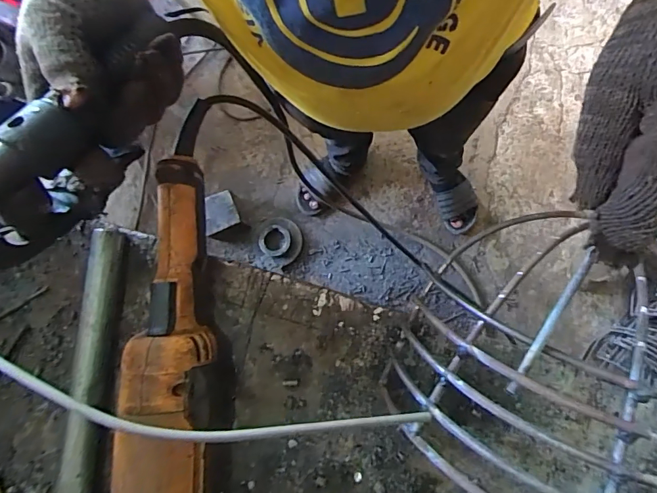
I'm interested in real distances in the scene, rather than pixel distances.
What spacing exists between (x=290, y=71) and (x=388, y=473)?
0.307 m

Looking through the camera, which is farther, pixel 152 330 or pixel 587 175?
pixel 152 330

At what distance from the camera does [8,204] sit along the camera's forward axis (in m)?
0.270

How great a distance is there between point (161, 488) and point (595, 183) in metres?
0.307

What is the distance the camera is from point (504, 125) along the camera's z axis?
121.3 centimetres

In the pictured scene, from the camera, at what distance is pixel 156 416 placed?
305mm

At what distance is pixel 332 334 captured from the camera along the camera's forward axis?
358mm

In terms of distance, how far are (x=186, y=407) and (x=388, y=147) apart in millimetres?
1058

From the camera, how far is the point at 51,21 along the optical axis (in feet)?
0.853

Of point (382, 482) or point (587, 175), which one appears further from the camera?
point (382, 482)

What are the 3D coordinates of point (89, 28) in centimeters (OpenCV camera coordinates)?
(-14.1, -13.1, 27.3)

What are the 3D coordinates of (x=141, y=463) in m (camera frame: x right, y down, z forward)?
(-0.113, 0.133, 0.302)

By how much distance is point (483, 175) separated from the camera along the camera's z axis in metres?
1.212

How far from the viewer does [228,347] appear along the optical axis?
0.369 m

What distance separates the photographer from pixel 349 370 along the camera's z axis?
0.353m

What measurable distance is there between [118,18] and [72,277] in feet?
0.687

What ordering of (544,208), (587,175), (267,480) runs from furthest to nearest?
1. (544,208)
2. (267,480)
3. (587,175)

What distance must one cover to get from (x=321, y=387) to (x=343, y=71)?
0.774 ft

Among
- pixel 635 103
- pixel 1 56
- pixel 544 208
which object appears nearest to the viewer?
pixel 635 103

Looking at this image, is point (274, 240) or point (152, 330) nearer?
point (152, 330)

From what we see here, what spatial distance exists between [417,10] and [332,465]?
0.324m

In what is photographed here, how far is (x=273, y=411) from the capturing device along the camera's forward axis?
1.193 ft

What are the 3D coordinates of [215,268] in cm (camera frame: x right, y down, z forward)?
(-8.9, 1.6, 37.4)
